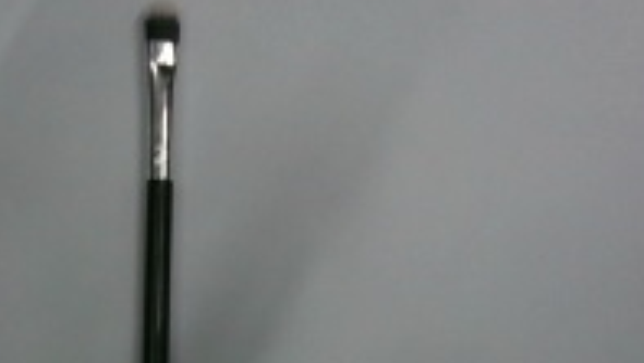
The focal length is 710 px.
Which is the more faraway one, the brush at (155,289) or the spot at (371,34)?

spot at (371,34)

What distance separates the spot at (632,184) from the camera in centimeters? Roughly is fine. Just the number.

23

Along the viewing direction, how far away is the spot at (429,227) in centimeters? Roughly is fine. Just the number.

21

